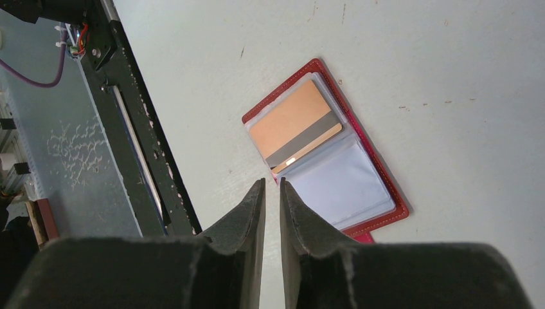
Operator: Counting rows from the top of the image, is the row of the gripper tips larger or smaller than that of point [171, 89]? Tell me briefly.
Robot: The row number is larger for the gripper tips.
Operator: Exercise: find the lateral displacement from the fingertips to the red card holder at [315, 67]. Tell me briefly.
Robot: Something like 1.5 in to the right.
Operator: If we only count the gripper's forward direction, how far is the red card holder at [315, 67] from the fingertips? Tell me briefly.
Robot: I'd say 5.5 in.
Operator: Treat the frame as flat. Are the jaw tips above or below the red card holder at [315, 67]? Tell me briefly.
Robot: In the frame, the jaw tips are below the red card holder at [315, 67].
